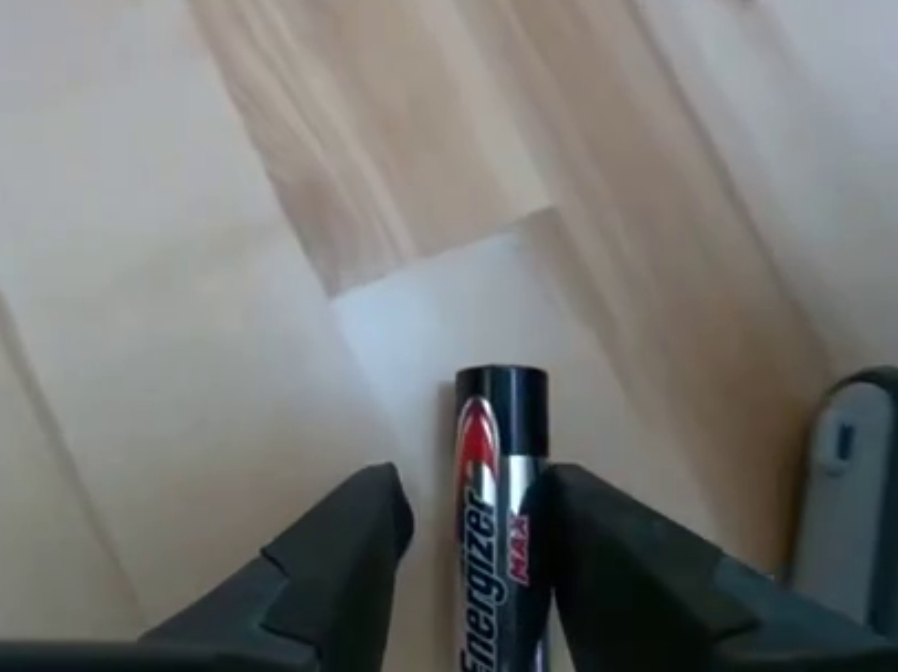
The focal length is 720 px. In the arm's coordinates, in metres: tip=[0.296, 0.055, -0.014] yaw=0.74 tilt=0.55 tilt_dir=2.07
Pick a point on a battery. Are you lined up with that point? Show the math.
Battery: pixel (500, 392)
Spot straight below the gripper: (459, 498)
Error right in the picture ≈ 0.002 m
Error up in the picture ≈ 0.014 m
Picture right, in the arm's axes = (cos(yaw), sin(yaw)) = (cos(0.74), sin(0.74)) = (0.738, 0.674)
Picture up, in the arm's axes = (-sin(yaw), cos(yaw)) = (-0.674, 0.738)
Move = error right × picture right + error up × picture up = 0.002 × (0.738, 0.674) + 0.014 × (-0.674, 0.738) = (-0.008, 0.012) m
Goal = tip + move = (0.296, 0.055) + (-0.008, 0.012) = (0.288, 0.067) m
Length of the move = √((-0.008)² + 0.012²) = 0.014 m
Lined up (within 0.02 m)? 0.014 < 0.02, so yes
